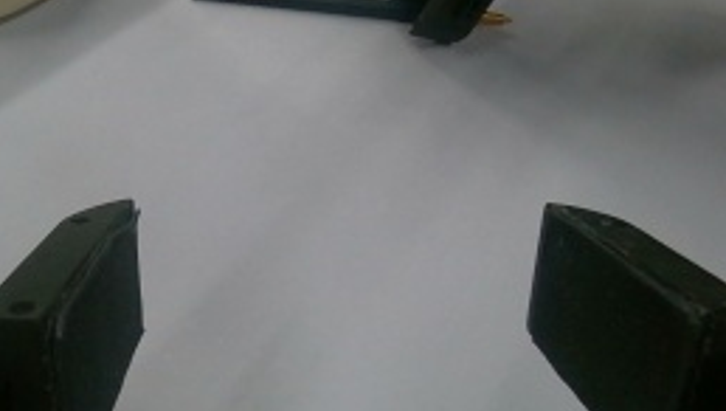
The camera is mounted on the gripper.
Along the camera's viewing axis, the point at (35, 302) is 6.7 cm out.
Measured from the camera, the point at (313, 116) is 23.6 cm away.
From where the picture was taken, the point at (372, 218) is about 21.5 cm away.
